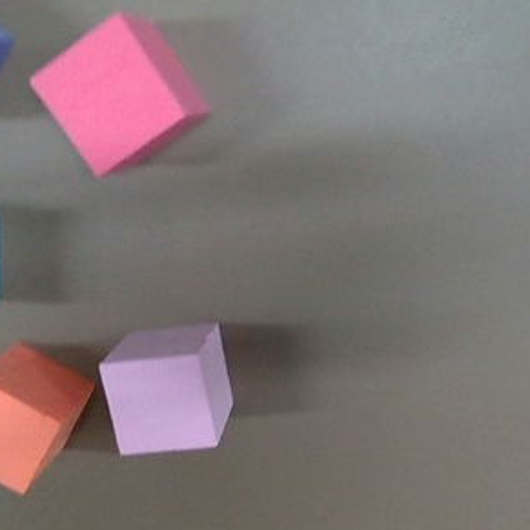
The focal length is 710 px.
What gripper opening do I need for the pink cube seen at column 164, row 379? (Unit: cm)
7.3 cm
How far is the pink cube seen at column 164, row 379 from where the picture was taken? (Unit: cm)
40.4 cm
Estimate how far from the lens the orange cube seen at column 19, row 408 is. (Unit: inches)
16.3 in
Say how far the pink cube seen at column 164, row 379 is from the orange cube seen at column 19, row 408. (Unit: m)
0.091 m
